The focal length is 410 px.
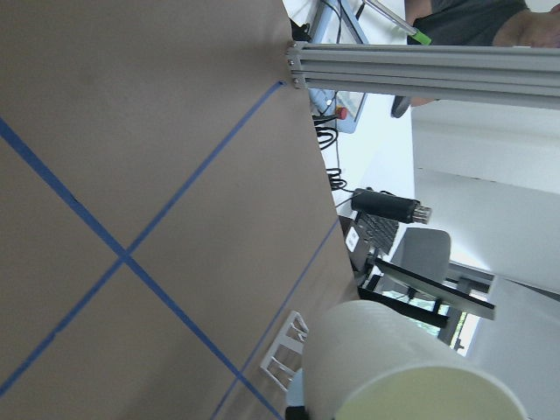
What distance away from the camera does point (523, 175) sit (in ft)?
7.201

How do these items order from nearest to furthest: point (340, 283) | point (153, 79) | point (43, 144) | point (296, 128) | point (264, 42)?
point (43, 144) → point (153, 79) → point (264, 42) → point (296, 128) → point (340, 283)

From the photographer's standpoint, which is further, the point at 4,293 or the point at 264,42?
the point at 264,42

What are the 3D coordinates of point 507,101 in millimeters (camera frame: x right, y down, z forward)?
(273, -134, 490)

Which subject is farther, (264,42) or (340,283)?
(340,283)

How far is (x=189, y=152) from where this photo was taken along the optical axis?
0.509 metres

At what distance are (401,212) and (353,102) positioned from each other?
343 mm

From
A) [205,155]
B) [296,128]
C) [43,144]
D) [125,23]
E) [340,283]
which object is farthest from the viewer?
[340,283]

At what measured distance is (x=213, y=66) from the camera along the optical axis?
507 mm

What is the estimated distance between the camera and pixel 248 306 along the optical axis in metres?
0.707

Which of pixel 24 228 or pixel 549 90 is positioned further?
pixel 549 90

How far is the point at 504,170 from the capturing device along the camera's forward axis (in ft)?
7.402

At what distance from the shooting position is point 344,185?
3.096ft

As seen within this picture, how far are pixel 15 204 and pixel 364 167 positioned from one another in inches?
40.37

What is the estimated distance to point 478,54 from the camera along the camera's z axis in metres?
0.473

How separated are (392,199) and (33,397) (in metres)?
0.976

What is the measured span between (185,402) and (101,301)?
0.266 m

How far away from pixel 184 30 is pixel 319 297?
679mm

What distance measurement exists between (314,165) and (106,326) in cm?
46.6

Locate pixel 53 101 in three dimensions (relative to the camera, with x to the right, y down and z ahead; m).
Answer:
(-0.202, -0.099, 0.362)

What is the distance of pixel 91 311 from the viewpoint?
44.8 centimetres

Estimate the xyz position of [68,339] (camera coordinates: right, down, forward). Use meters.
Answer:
(-0.226, 0.135, 0.433)

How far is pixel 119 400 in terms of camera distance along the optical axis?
514 mm
